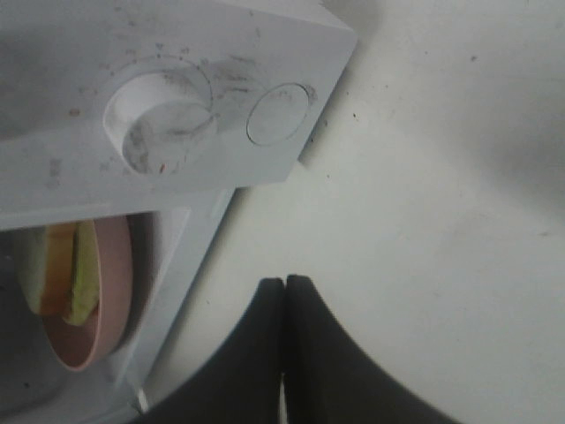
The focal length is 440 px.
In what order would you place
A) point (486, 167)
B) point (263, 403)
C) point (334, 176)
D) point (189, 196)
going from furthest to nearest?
1. point (334, 176)
2. point (189, 196)
3. point (486, 167)
4. point (263, 403)

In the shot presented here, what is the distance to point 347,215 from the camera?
24.4cm

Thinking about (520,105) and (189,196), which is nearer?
(520,105)

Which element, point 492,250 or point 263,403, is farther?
point 492,250

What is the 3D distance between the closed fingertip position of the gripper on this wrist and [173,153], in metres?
0.07

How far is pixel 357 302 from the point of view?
0.804ft

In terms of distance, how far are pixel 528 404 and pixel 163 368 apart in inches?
13.22

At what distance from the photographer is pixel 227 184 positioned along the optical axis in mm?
224

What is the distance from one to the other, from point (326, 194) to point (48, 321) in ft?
1.03

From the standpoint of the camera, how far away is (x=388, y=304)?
0.23 m

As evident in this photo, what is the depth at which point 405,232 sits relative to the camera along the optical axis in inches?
8.57

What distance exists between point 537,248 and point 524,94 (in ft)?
0.20

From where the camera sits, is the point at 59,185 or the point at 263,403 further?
the point at 59,185

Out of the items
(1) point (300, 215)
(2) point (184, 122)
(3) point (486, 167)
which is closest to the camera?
(2) point (184, 122)

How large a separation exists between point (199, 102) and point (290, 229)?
140 millimetres

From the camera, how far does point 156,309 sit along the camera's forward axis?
1.085ft

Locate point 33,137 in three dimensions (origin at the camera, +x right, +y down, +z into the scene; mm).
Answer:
(-81, -19, 145)

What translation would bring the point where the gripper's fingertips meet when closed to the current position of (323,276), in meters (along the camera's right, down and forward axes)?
(0.024, 0.018, 0.142)

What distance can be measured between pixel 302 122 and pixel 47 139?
11.7cm

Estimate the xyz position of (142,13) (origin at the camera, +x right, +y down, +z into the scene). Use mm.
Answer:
(-44, -56, 139)

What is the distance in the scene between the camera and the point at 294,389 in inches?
3.72

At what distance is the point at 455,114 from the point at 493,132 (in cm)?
1.8

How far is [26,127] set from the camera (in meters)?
0.14

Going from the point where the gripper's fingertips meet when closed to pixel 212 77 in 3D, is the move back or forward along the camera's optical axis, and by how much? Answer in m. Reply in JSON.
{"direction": "forward", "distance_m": 0.050}

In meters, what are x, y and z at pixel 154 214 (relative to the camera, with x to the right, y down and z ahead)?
(-0.093, 0.014, 0.323)

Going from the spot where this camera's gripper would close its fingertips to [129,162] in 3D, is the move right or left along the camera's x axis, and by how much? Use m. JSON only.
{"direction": "left", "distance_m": 0.054}

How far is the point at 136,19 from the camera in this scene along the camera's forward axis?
13.9 cm
